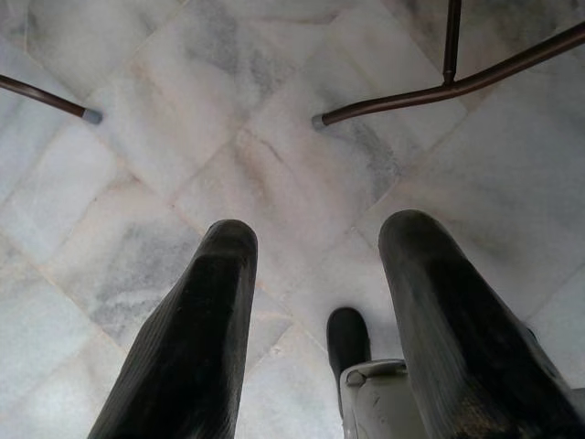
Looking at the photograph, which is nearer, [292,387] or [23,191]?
[292,387]

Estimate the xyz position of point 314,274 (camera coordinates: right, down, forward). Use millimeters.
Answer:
(33, 96, 663)

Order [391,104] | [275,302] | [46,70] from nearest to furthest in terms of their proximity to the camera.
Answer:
[391,104] < [275,302] < [46,70]

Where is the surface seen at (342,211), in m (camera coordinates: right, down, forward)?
(0.083, -0.017, 0.675)

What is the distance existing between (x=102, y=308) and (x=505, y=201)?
0.756 metres

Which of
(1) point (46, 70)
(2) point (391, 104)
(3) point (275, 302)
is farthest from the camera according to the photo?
(1) point (46, 70)

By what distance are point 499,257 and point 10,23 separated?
1.073 metres

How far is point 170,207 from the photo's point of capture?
2.276ft

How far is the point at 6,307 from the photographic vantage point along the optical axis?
69.3cm

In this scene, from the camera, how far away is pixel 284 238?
675 mm

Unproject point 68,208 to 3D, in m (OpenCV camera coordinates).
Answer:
(-0.436, -0.023, 0.707)

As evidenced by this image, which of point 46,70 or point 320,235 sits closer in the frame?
point 320,235

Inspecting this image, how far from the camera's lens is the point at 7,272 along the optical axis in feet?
2.299

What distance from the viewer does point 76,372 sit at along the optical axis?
0.672m

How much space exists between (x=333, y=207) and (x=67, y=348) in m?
0.552

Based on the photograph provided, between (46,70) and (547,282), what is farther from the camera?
(46,70)

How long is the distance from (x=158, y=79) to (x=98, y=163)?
0.661 feet

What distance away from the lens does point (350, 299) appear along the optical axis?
0.654 meters

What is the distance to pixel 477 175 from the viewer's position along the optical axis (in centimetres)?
67.0

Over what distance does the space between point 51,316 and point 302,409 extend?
19.24 inches

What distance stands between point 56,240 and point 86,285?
10.6cm

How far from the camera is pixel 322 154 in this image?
0.690 meters

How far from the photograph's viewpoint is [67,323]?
0.682 meters
